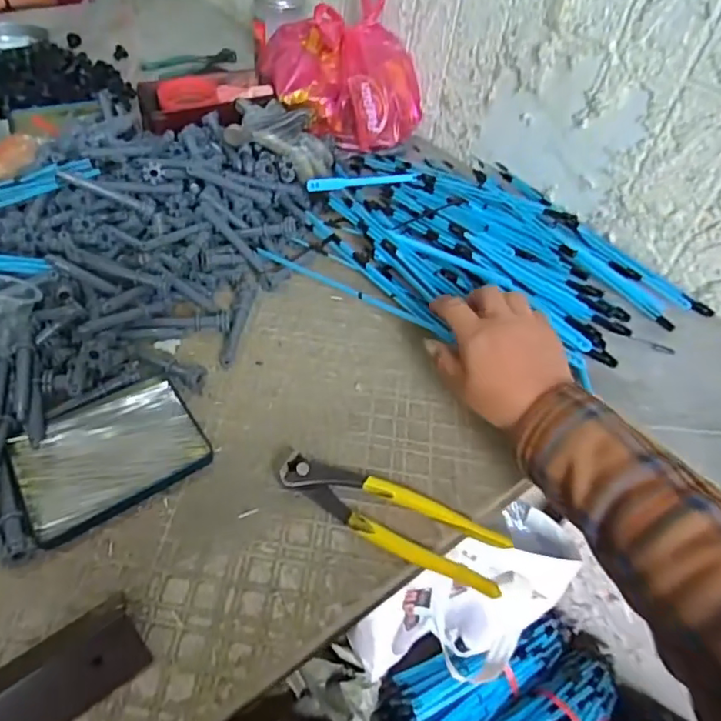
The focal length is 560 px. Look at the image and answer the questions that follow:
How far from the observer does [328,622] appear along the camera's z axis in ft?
1.22

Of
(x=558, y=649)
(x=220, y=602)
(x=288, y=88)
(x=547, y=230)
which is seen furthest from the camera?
(x=558, y=649)

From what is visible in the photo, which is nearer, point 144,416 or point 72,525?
point 72,525

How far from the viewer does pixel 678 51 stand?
507 millimetres

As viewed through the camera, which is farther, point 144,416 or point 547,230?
point 547,230

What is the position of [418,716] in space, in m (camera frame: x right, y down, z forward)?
(0.075, 0.481, 0.825)

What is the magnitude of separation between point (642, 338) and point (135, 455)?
1.572ft

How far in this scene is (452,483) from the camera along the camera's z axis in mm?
440

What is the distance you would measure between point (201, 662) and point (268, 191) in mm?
453

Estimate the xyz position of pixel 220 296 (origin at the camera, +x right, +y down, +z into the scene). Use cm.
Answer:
(-14.1, -6.5, 54.6)

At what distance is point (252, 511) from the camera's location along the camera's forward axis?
0.41m

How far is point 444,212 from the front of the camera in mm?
616

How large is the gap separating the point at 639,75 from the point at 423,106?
30.8cm

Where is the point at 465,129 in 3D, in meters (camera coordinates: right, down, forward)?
(0.139, -0.313, 0.733)

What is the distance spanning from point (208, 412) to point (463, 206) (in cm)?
36.9

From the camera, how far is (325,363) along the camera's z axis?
0.51m

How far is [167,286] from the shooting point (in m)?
0.52

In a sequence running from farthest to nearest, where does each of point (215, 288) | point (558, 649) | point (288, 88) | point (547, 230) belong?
point (558, 649)
point (288, 88)
point (547, 230)
point (215, 288)

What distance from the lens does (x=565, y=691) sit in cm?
89.6

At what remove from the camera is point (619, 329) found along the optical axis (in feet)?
1.70

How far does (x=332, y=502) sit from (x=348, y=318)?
205mm

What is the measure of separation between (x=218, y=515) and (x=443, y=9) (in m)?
0.65

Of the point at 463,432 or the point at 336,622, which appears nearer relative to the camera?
the point at 336,622
